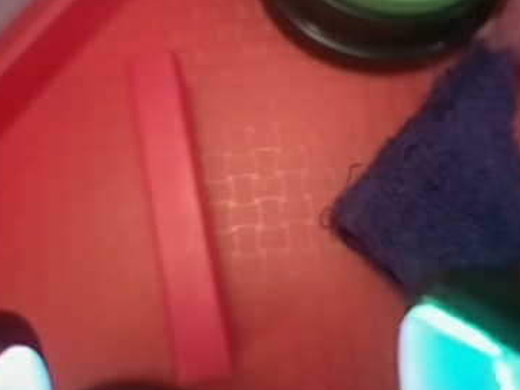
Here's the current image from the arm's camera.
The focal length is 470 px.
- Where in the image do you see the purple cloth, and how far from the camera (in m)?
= (449, 184), 0.139 meters
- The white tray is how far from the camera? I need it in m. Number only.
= no white tray in view
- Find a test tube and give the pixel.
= not in frame
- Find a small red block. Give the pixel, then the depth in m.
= (181, 218), 0.130 meters
